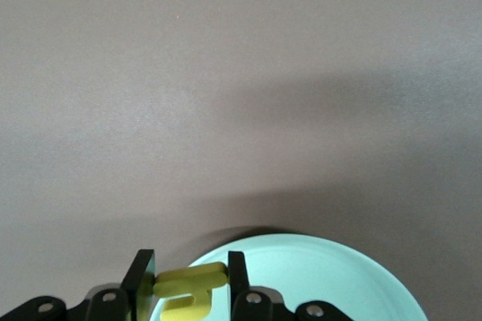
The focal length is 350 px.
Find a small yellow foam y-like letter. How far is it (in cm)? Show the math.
Pixel: (194, 281)
Edges: (187, 267), (197, 320)
Span in pixels = √((197 - 187)² + (320 - 267)²) = 54 px
Real span ≈ 2.2 cm
Depth = focal length · real span / span in pixels = 350 · 2.2 / 54 = 14.3 cm
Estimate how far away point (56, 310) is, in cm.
10.8
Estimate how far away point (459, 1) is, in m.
0.224
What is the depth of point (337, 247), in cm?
22.3
